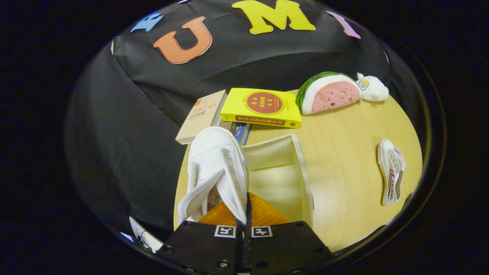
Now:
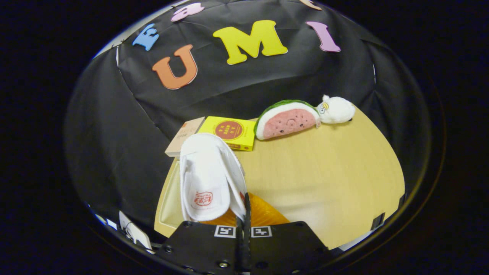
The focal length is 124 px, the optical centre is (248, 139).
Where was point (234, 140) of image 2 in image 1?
[277, 115]
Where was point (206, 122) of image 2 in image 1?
[231, 95]
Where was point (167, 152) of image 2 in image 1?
[178, 138]
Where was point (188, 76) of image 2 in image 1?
[200, 47]
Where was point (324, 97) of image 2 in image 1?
[359, 75]
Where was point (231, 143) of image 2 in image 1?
[273, 117]
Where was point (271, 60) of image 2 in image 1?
[300, 34]
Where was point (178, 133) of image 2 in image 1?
[192, 113]
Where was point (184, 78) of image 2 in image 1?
[194, 49]
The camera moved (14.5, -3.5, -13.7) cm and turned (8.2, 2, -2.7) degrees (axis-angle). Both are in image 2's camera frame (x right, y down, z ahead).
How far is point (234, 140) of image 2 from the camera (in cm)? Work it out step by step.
Same point in image 1: (277, 115)
Lens distortion: too large to triangulate
Depth by eye ≈ 52.7 cm
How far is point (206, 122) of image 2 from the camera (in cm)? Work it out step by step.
Same point in image 1: (231, 95)
Lens distortion: too large to triangulate
Depth by eye ≈ 60.4 cm
